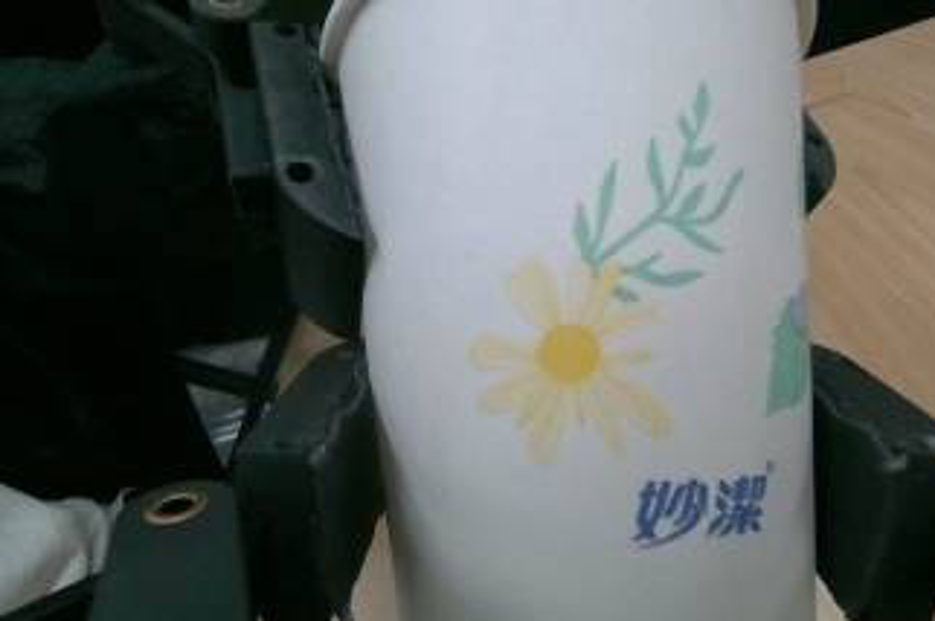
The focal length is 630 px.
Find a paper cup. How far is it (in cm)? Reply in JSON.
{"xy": [576, 129], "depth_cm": 6.3}
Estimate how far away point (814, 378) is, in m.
0.082
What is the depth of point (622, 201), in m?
0.063
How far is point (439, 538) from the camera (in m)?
0.074
